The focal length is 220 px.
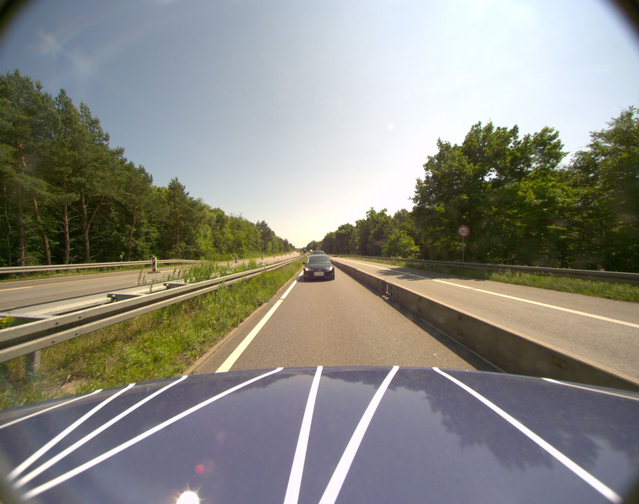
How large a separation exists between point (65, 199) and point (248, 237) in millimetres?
62136

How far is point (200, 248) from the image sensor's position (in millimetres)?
38662

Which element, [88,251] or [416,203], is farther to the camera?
[88,251]

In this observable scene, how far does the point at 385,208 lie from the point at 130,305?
242 feet

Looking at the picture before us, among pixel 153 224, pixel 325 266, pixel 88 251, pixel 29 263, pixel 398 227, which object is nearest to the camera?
pixel 325 266

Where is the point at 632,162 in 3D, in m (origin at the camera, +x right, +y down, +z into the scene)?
(20.21, -5.76, 14.49)

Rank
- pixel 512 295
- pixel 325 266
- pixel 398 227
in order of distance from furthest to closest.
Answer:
pixel 398 227 → pixel 325 266 → pixel 512 295

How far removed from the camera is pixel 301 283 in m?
12.8

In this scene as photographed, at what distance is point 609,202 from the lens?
14627 millimetres

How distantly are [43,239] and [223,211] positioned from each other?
46972mm

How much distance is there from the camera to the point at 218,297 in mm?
5333

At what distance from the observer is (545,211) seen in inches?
495

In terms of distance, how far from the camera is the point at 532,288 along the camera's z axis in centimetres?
887

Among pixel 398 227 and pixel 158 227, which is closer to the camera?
pixel 158 227

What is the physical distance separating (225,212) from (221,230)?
5278 millimetres

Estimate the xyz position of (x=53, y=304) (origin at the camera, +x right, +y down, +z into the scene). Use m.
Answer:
(-8.03, 1.58, 6.83)

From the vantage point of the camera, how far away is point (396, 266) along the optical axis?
78.4 feet

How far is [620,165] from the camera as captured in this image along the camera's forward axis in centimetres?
1475

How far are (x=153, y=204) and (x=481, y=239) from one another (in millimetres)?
31916

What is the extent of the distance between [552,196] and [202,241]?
43946mm

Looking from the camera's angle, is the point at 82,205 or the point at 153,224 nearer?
the point at 82,205

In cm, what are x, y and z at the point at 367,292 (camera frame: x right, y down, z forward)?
(193, 165, 904)

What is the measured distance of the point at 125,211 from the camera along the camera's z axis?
27.7 m
